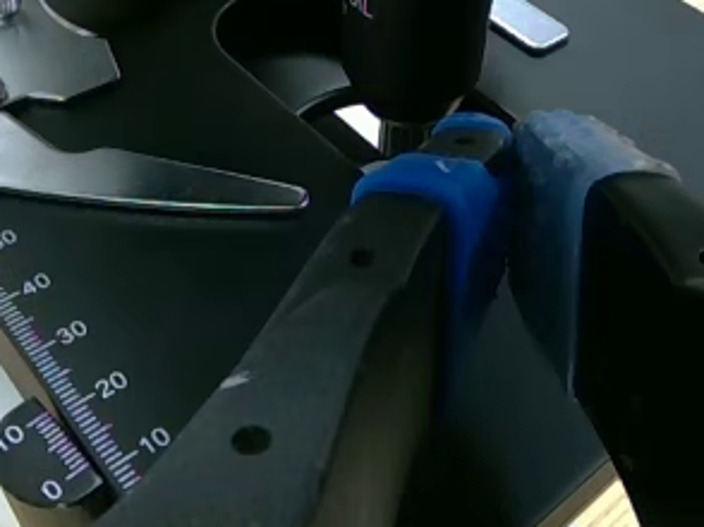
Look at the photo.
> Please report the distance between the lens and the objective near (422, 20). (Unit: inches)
Around 5.0in
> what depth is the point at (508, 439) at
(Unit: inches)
Around 4.7in
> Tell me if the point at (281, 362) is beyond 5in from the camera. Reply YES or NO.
NO
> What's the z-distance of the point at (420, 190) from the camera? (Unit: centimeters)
Around 10.8cm
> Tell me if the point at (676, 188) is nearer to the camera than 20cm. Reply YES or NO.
YES
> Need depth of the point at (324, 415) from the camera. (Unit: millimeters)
Around 75mm
